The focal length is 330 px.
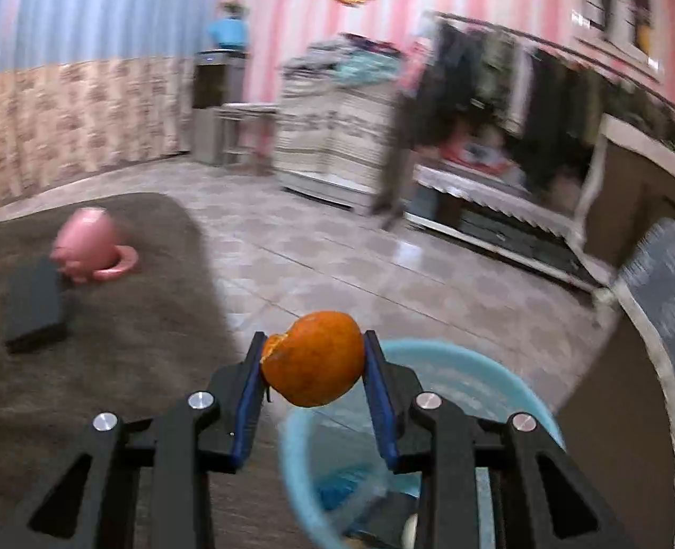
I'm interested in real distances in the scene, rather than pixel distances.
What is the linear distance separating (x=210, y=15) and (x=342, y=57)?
5.459 ft

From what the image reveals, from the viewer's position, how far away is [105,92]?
173.5 cm

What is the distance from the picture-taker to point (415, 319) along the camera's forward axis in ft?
3.928

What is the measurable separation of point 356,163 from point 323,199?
0.328 meters

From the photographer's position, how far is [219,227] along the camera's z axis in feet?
5.150

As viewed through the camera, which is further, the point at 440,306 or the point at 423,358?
the point at 440,306

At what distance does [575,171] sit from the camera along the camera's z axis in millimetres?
1574

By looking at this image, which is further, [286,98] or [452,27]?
[286,98]

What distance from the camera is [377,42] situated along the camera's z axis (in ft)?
5.778

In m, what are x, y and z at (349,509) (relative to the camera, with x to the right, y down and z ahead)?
(0.019, 0.277, 0.313)

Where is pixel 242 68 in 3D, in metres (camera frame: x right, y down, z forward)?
(-0.784, -1.745, 2.295)

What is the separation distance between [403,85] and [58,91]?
2.346 meters

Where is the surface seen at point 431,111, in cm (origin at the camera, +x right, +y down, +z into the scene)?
(50.3, -83.1, 149.1)

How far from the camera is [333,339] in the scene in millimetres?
95

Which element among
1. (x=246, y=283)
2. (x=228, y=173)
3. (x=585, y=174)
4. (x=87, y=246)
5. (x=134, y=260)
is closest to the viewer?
(x=87, y=246)

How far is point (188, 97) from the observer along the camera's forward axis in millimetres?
2412

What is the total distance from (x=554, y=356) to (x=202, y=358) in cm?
134.5

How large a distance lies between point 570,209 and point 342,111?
156.8cm

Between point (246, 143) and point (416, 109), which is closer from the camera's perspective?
point (416, 109)

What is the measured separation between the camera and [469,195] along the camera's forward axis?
1733mm

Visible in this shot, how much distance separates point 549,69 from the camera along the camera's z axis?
46.26 inches

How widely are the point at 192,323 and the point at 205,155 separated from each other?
2.679 metres

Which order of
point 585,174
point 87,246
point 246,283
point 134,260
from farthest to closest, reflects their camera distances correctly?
point 585,174
point 246,283
point 134,260
point 87,246
